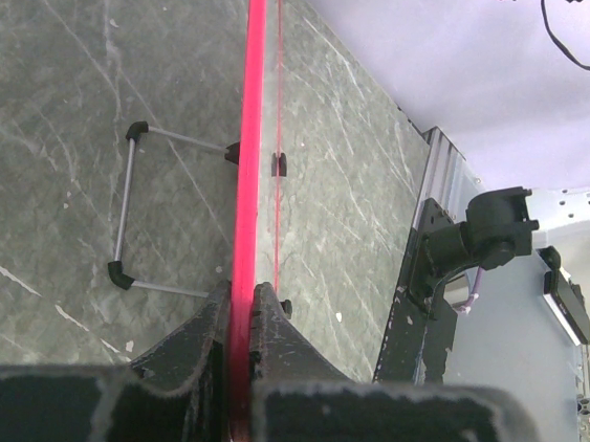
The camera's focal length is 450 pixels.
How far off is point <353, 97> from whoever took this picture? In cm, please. Approximately 70.1 centimeters.
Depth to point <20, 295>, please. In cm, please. Approximately 30.0 centimeters.
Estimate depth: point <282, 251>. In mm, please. Approximately 485 millimeters.
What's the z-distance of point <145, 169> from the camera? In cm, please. Approximately 40.5 centimeters.
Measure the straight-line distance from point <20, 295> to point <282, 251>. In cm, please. Approximately 25.7 centimeters.
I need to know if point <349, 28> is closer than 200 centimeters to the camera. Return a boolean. True
